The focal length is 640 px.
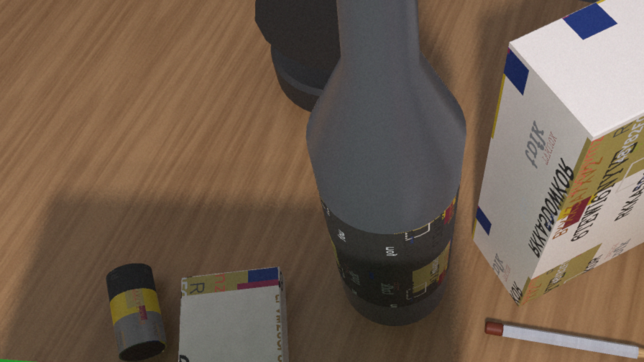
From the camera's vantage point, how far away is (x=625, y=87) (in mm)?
269

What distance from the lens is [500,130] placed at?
34.1 cm

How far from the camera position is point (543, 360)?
0.42m

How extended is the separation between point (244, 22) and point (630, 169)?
0.40m

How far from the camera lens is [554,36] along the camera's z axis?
287mm

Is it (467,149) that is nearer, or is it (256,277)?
(256,277)

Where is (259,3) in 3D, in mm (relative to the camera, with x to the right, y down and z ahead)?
(-44, -126, 455)

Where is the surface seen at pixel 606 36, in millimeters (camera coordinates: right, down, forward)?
(126, -64, 284)

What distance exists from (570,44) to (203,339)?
0.29 meters

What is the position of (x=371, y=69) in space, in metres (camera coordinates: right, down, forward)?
(0.019, -0.043, 0.244)

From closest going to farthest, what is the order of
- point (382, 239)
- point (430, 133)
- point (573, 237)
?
point (430, 133)
point (382, 239)
point (573, 237)

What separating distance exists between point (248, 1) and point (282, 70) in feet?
0.43

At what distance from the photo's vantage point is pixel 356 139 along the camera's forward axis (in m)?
0.27

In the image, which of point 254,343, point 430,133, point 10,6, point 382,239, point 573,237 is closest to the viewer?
point 430,133

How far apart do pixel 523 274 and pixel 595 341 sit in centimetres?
7.0

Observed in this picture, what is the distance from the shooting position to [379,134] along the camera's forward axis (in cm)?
26.6

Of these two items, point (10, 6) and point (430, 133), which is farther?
point (10, 6)

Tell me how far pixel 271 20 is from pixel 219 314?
21.3cm

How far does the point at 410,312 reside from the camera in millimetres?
423

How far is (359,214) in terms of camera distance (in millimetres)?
305

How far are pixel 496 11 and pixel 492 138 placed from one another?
0.872 ft

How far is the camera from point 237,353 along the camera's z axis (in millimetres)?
422

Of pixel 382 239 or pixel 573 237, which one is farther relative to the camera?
pixel 573 237
